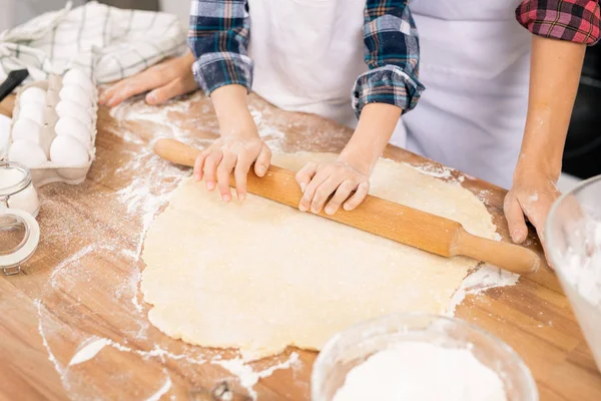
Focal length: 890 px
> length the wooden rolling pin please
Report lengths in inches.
roughly 16 inches
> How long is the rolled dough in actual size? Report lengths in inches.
roughly 14 inches
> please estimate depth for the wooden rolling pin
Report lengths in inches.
roughly 36 inches
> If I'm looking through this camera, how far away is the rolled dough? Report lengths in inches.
roughly 36 inches
